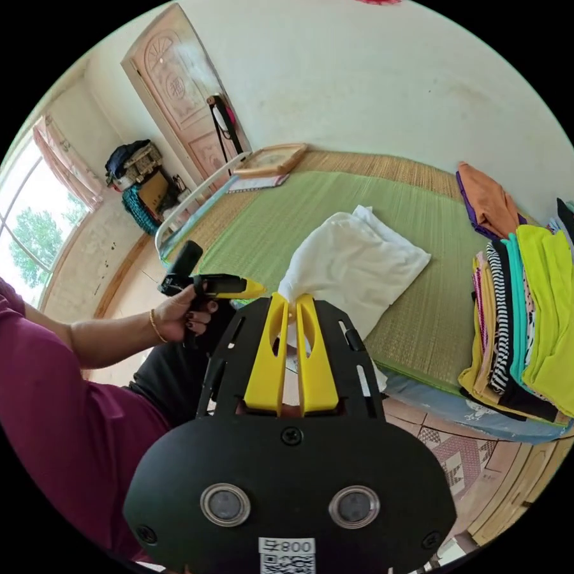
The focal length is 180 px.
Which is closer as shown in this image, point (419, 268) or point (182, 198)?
point (419, 268)

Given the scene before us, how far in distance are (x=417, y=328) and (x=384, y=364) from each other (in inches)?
4.43

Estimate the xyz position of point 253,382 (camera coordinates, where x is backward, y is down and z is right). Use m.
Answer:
(-0.063, 0.037, -0.013)

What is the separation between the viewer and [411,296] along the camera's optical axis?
365 millimetres

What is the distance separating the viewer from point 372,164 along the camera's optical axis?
0.68 meters

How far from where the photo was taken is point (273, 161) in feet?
2.75

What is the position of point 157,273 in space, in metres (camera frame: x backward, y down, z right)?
(-1.779, -0.177, -1.503)

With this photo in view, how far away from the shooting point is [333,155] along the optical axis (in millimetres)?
801

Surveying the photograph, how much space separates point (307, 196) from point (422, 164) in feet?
2.03

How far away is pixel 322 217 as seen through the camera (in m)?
0.58

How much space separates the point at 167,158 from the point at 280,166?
1687 mm

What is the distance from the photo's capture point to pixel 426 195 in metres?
0.51

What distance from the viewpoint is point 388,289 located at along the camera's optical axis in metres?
0.39

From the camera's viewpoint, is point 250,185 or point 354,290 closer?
point 354,290

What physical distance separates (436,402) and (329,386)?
0.42m

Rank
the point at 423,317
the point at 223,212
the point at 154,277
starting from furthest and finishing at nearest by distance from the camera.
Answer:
the point at 154,277 > the point at 223,212 > the point at 423,317

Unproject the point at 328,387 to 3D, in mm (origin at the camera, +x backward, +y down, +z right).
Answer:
(-61, 38, 16)

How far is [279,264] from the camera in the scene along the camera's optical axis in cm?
52.2

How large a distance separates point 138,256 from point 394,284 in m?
3.12

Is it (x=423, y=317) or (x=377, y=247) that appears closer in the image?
(x=423, y=317)

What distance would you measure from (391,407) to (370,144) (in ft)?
4.15

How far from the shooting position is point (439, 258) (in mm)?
387

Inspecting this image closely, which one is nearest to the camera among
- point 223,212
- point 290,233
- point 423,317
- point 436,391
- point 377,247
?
point 436,391
